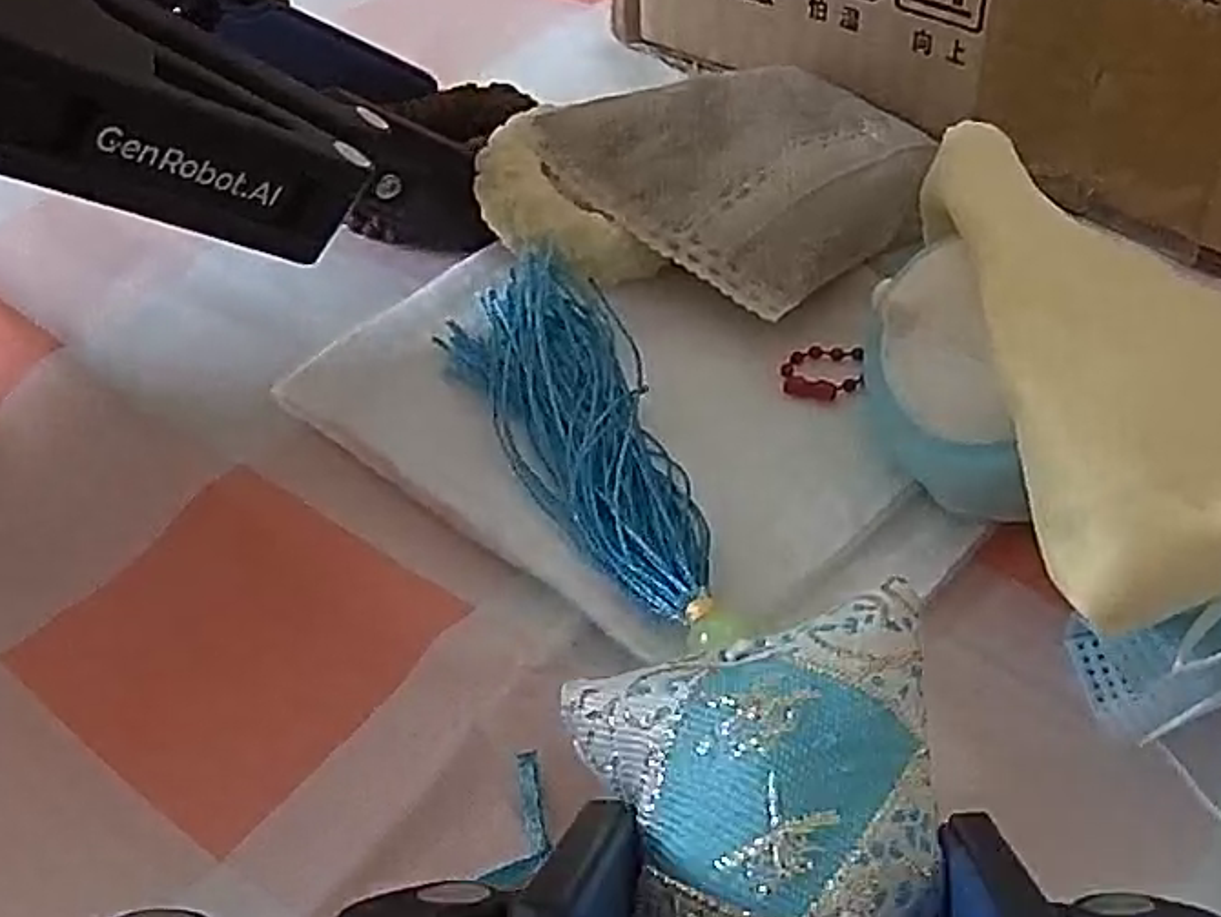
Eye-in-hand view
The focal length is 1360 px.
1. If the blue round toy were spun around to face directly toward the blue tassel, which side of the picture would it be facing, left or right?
left
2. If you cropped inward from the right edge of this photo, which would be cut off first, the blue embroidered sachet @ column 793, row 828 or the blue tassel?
the blue embroidered sachet
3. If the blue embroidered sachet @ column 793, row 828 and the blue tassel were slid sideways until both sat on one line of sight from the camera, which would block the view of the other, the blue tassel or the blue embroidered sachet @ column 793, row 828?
the blue embroidered sachet
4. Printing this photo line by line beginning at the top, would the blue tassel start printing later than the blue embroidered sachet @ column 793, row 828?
no
